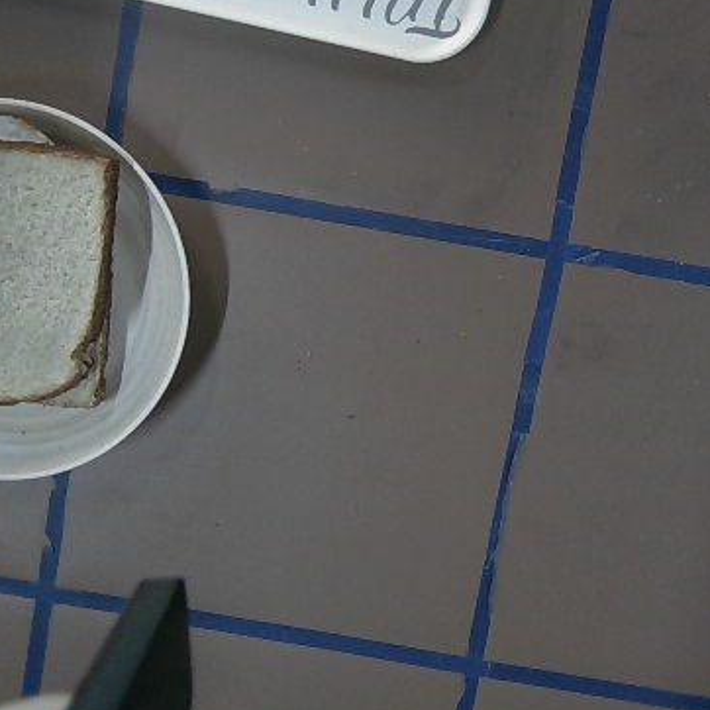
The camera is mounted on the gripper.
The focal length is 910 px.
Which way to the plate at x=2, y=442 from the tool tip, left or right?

Left, as far as I can tell.

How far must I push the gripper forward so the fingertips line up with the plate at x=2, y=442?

Close to 33.7 cm.

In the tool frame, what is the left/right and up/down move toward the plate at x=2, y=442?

It's 22.8 cm left and 7.1 cm down in the gripper's frame.

